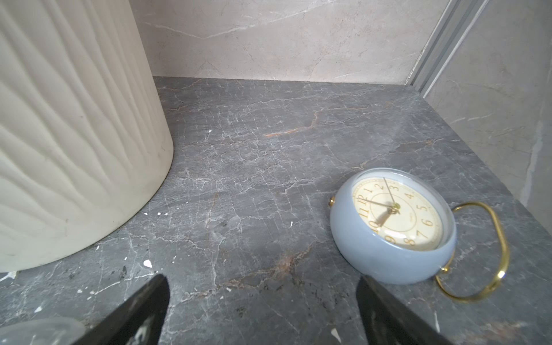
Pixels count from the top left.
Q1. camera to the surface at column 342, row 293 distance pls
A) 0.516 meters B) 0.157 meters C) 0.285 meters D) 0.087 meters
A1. B

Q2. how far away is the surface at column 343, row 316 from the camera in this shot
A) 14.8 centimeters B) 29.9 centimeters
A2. A

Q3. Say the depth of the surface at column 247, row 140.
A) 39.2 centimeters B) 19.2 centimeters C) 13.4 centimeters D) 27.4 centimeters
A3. D

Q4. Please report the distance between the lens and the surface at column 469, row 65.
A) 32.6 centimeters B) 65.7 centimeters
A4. A

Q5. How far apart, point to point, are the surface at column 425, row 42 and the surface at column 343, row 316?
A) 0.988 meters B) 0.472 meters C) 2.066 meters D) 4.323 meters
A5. B

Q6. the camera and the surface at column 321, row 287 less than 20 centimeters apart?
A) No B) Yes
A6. B

